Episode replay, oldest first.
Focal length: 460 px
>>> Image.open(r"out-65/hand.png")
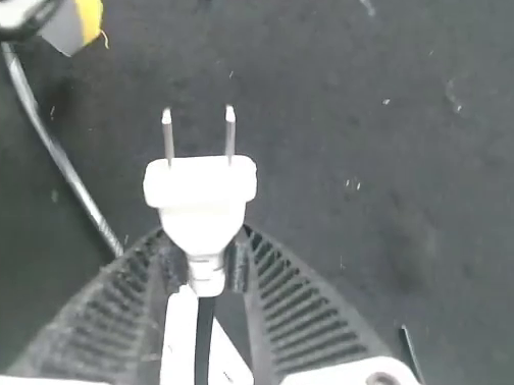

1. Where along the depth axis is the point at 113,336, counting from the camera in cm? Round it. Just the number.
9
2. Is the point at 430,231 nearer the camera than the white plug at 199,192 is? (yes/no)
No.
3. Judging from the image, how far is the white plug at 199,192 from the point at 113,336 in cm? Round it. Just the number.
4
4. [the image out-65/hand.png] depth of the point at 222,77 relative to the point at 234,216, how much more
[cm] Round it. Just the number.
13
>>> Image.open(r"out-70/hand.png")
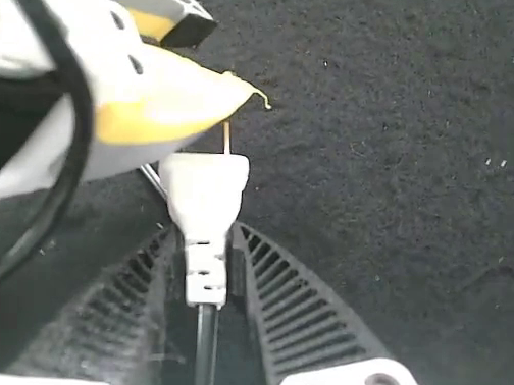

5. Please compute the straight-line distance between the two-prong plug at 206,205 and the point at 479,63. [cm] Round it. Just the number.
18
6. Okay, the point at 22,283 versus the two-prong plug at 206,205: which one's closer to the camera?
two-prong plug at 206,205
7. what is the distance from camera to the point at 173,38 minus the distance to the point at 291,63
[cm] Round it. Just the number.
-8
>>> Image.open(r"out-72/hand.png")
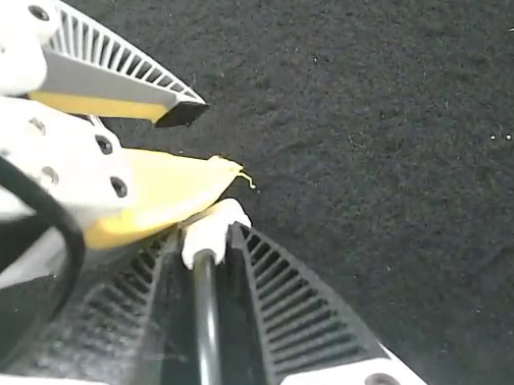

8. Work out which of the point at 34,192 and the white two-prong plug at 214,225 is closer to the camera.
point at 34,192
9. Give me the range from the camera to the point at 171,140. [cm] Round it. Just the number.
20
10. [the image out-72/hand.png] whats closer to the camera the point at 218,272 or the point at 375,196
point at 218,272
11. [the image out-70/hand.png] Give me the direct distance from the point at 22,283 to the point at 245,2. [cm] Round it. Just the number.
16
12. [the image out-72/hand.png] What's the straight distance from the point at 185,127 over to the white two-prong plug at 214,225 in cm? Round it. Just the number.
8
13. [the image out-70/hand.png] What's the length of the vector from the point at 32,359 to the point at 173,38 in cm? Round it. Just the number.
9
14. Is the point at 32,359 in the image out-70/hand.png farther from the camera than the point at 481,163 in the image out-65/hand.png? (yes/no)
No.
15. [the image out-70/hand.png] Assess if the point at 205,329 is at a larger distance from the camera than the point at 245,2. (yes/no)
No.
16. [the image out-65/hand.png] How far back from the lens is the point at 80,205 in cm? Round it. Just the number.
20
